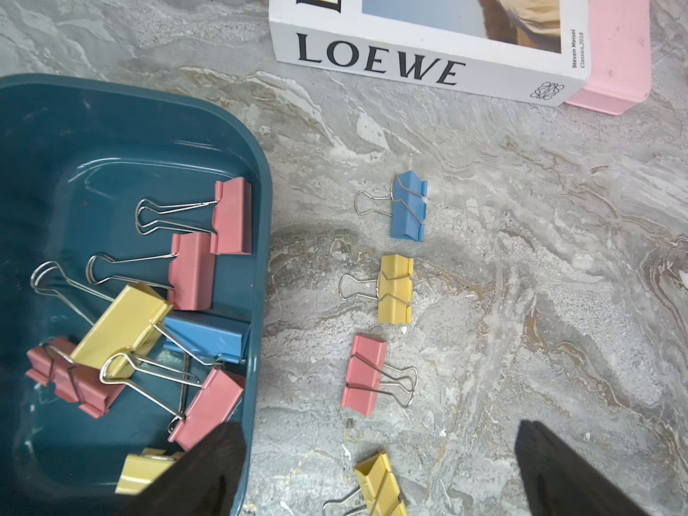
Project the centers of the pink clip at (234, 214) and the yellow clip at (123, 328) onto the image's horizontal axis. Which end of the resulting interval, left or right, comes from the yellow clip at (123, 328)?
(a) right
(b) left
(b)
If pixels are streamed from the bottom row upward, does the yellow clip at (123, 328) arrive before the pink clip at (234, 214)?
(a) no
(b) yes
(b)
Sweeping your eyes left to right across the picture, which one do you see second, the yellow clip at (123, 328) or the pink clip at (234, 214)?
(a) the pink clip
(b) the yellow clip
(a)
In top-left-origin pixel coordinates, is the y of the blue clip at (213, 337) minus the y of the pink clip at (234, 214) positive or negative?
(a) negative
(b) positive
(b)
